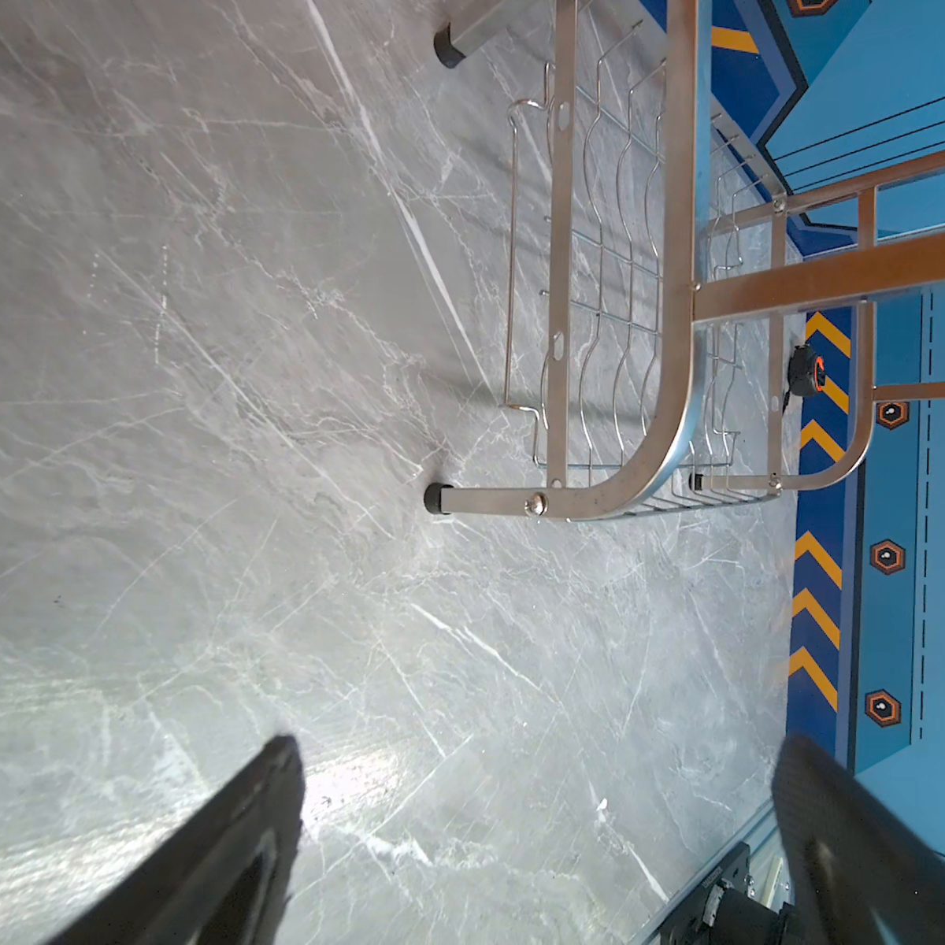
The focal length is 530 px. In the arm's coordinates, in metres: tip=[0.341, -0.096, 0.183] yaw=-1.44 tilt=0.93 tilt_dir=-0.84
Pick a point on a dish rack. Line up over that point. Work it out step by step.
Dish rack: pixel (691, 391)
Spot straight below the gripper: (209, 606)
Offset right in the picture ≈ 0.101 m
Offset up in the picture ≈ 0.075 m
Picture right, in the arm's axes = (cos(yaw), sin(yaw)) = (cos(-1.44), sin(-1.44)) = (0.130, -0.991)
Picture up, in the arm's axes = (-sin(yaw), cos(yaw)) = (0.991, 0.130)
Move = offset right * picture right + offset up * picture up = 0.101 * (0.130, -0.991) + 0.075 * (0.991, 0.130) = (0.087, -0.090) m
Goal = tip + move = (0.341, -0.096) + (0.087, -0.090) = (0.428, -0.186) m
Length of the move = sqrt(0.087^2 + (-0.090)^2) = 0.125 m
Lined up to begin with (within 0.02 m)? 0.125 >= 0.02, so no
